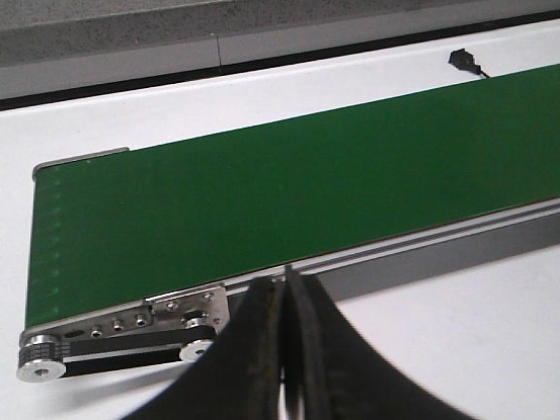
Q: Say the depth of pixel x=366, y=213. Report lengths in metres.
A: 0.381 m
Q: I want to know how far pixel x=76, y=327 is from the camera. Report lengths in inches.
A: 12.9 in
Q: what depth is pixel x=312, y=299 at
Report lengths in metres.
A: 0.098 m
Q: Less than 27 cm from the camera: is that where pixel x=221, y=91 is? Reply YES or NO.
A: NO
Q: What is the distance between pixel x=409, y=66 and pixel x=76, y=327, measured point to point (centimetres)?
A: 49.4 cm
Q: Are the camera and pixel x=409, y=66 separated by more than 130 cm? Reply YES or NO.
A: NO
